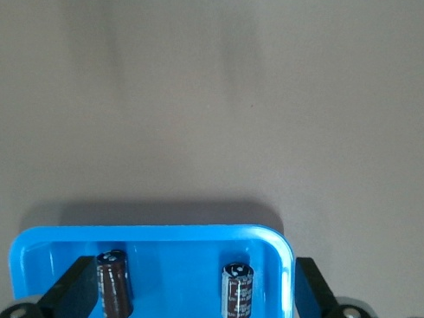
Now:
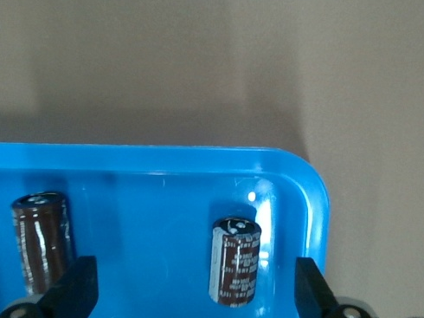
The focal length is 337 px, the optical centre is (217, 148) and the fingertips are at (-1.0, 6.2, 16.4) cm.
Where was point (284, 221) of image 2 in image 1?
[267, 268]
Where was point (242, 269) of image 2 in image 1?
[241, 298]
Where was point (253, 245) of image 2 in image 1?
[247, 283]
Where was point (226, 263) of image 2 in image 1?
[231, 295]
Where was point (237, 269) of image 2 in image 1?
[238, 299]
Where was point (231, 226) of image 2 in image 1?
[233, 270]
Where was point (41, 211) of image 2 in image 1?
[113, 266]
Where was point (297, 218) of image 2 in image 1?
[275, 266]
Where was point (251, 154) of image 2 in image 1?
[243, 228]
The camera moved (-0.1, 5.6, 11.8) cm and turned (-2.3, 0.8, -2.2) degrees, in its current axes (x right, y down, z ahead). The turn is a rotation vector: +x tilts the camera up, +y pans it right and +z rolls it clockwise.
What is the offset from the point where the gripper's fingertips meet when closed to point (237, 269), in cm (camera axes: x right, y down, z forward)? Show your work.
Match in image 1: (238, 299)
Lens distortion: small
Without the rotation = (238, 299) rotated by (2.3, -0.8, 2.2) degrees = (228, 284)
Disparity in y = 284 - 269 = 15 px
Pixels from centre = 284 - 148 = 136 px
Depth = (focal length * move down - pixels from centre * move ahead) / disparity = (337 * 5.6 - 136 * 11.8) / 15 = (1887.2 - 1604.8) / 15 = 282.4 / 15 = 18.8 cm
Right of the camera = (x - centre x) * depth / focal length = (237 - 217) * 18.8 / 337 = 1.1 cm
Down from the camera = (y - centre y) * depth / focal length = (269 - 148) * 18.8 / 337 = 6.8 cm
From the fingertips = (right, down, depth) - fingertips = (1.1, 6.8, 18.8) - (-1.0, 6.2, 16.4) = (2.1, 0.6, 2.4) cm
Between the fingers? no
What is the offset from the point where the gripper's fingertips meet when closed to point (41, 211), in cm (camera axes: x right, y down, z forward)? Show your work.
Match in image 1: (113, 266)
Lens distortion: small
Without the rotation = (113, 266) rotated by (2.3, -0.8, 2.2) degrees = (105, 247)
Disparity in x = 105 - 41 = 64 px
Pixels from centre = 105 - 217 = -112 px
Depth = (focal length * move right - pixels from centre * move ahead) / disparity = (337 * (-0.1) - (-112) * 11.8) / 64 = (-33.7 - (-1321.6)) / 64 = 1287.9 / 64 = 20.1 cm
Right of the camera ≈ -10.6 cm
Down from the camera ≈ 3.8 cm
From the fingertips = (right, down, depth) - fingertips = (-10.6, 3.8, 20.1) - (-1.0, 6.2, 16.4) = (-9.6, -2.4, 3.7) cm
Between the fingers? no
